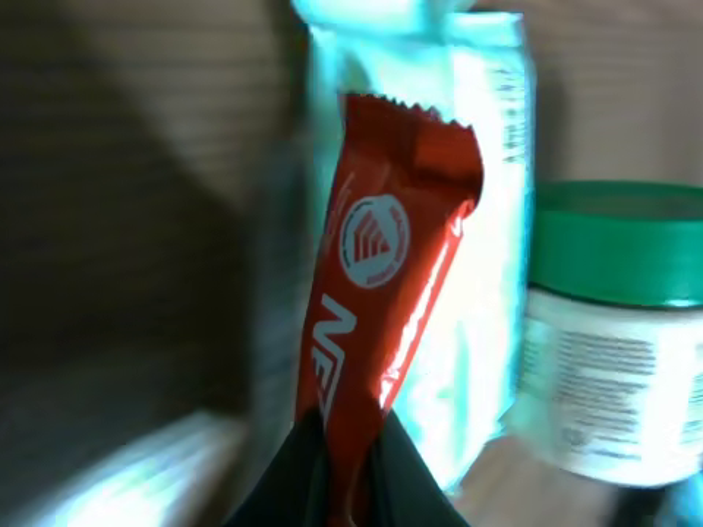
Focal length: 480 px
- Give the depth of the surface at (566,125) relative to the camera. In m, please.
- The surface at (566,125) sits about 0.185 m away.
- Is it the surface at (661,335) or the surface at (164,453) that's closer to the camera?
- The surface at (164,453) is the nearer one.
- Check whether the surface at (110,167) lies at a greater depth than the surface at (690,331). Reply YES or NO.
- NO.
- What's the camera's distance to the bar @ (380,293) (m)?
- Roughly 0.075 m.
